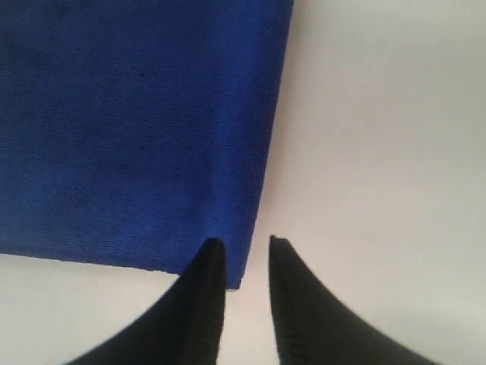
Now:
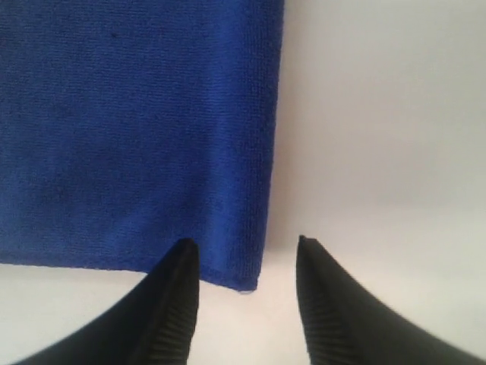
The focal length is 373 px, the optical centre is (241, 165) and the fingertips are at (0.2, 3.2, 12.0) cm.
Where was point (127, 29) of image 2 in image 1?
[154, 70]
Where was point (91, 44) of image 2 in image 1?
[121, 78]
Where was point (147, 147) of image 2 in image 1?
[160, 167]
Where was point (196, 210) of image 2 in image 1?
[196, 221]
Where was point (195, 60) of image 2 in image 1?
[207, 102]
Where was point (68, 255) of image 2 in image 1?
[80, 251]
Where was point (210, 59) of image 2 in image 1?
[220, 103]
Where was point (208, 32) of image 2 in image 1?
[220, 81]
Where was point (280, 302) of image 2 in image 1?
[258, 299]
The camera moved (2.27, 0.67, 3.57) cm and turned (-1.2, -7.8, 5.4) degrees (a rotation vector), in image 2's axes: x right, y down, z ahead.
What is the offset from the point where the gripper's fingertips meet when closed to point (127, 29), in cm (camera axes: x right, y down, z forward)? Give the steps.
Same point in image 1: (154, 70)
Lens distortion: small
Without the rotation = (154, 70) rotated by (1.2, 7.8, -5.4) degrees = (197, 70)
Shift in x = 197 - 127 = 70 px
Pixels from centre = 197 - 241 = -44 px
Depth = (focal length * move right - pixels from centre * move ahead) / shift = (373 * 2.27 - (-44) * 3.57) / 70 = (846.71 - (-157.08)) / 70 = 1003.79 / 70 = 14.3 cm
Right of the camera = (x - centre x) * depth / focal length = (127 - 241) * 14.3 / 373 = -4.4 cm
Down from the camera = (y - centre y) * depth / focal length = (29 - 165) * 14.3 / 373 = -5.2 cm
Offset = (right, down, depth) - fingertips = (-4.4, -5.2, 14.3) - (0.2, 3.2, 12.0) = (-4.6, -8.4, 2.3) cm
Between the fingers? no
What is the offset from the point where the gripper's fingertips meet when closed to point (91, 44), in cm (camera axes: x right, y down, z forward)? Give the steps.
Same point in image 1: (121, 78)
Lens distortion: small
Without the rotation = (121, 78) rotated by (1.2, 7.8, -5.4) degrees = (167, 82)
Shift in x = 167 - 91 = 76 px
Pixels from centre = 167 - 241 = -74 px
Depth = (focal length * move right - pixels from centre * move ahead) / shift = (373 * 2.27 - (-74) * 3.57) / 76 = (846.71 - (-264.18)) / 76 = 1110.89 / 76 = 14.6 cm
Right of the camera = (x - centre x) * depth / focal length = (91 - 241) * 14.6 / 373 = -5.9 cm
Down from the camera = (y - centre y) * depth / focal length = (44 - 165) * 14.6 / 373 = -4.7 cm
Offset = (right, down, depth) - fingertips = (-5.9, -4.7, 14.6) - (0.2, 3.2, 12.0) = (-6.1, -7.9, 2.6) cm
Between the fingers? no
